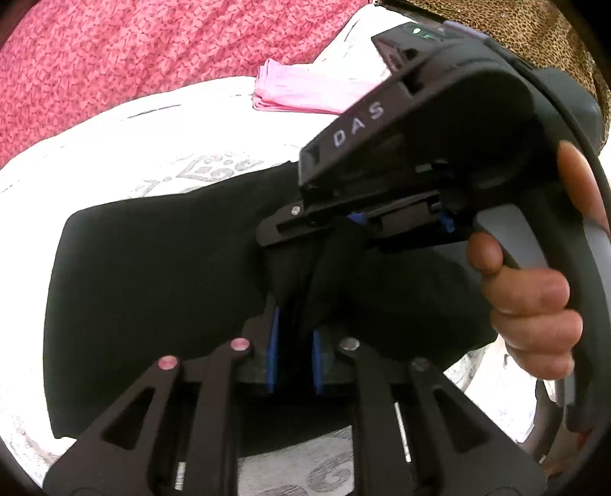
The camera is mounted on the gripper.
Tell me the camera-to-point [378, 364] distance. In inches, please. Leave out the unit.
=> 2.5
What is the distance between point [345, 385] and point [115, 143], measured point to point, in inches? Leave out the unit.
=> 14.4
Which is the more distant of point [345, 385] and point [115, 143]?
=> point [115, 143]
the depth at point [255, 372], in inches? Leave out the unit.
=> 2.6
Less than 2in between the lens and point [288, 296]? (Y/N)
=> N
